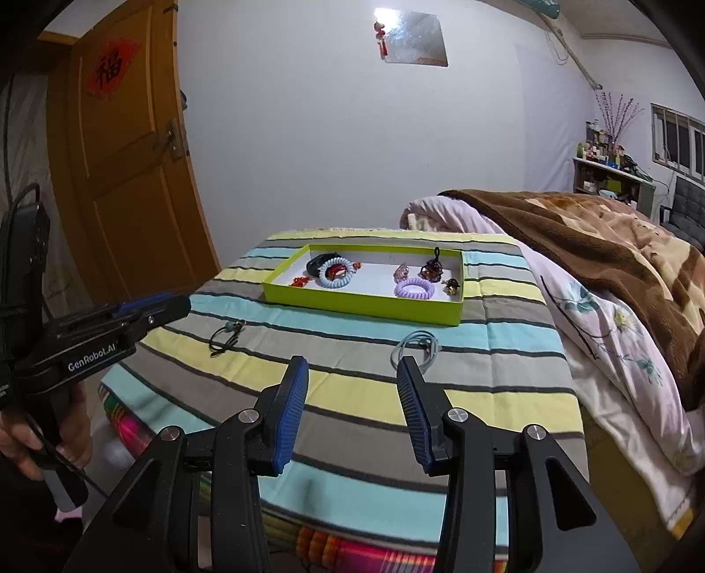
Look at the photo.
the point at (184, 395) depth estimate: 0.25 m
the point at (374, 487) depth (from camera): 0.16 m
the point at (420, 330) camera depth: 0.30 m
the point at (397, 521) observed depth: 0.13 m
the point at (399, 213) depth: 1.51 m
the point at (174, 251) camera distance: 1.06 m
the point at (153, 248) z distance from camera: 1.04 m
